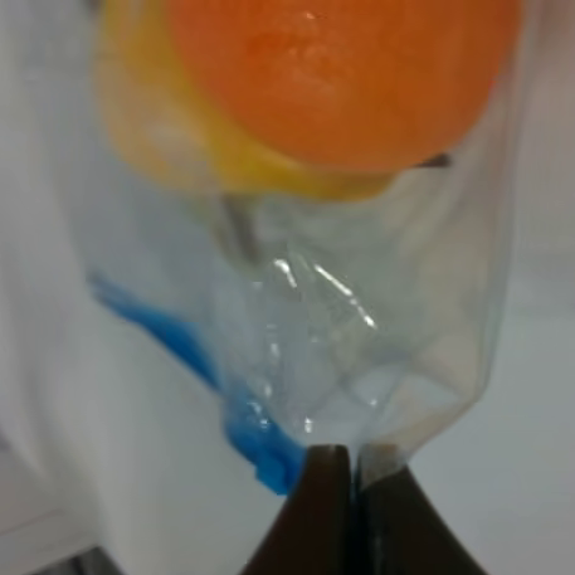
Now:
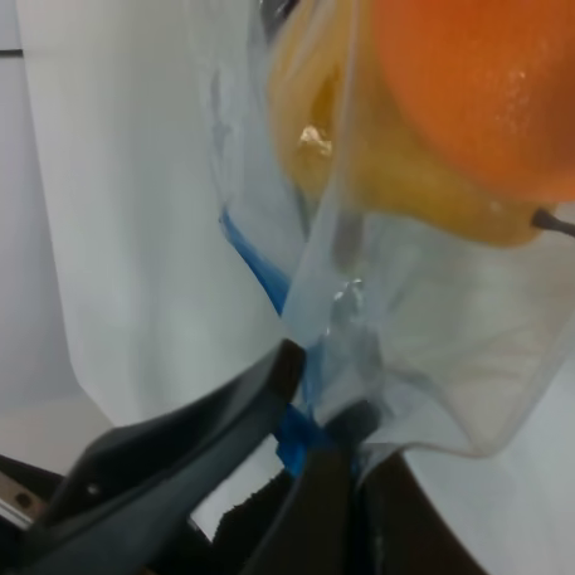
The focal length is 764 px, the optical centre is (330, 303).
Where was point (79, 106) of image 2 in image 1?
out of view
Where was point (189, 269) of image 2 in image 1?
[77, 307]
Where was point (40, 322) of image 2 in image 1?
out of view
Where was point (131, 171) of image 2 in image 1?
[22, 218]
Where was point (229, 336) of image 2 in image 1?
[115, 368]
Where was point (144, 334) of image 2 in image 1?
[47, 375]
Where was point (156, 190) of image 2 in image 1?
[44, 234]
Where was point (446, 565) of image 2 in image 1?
on the gripper
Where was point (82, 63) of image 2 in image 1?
out of view
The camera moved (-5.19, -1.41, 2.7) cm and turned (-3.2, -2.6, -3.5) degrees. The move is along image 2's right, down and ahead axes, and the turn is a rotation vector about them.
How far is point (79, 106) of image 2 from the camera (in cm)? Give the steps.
Match in image 1: out of view, so can't triangulate
Depth ≈ 58.1 cm
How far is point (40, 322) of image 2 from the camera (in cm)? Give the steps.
Match in image 1: out of view, so can't triangulate
Depth ≈ 83.6 cm
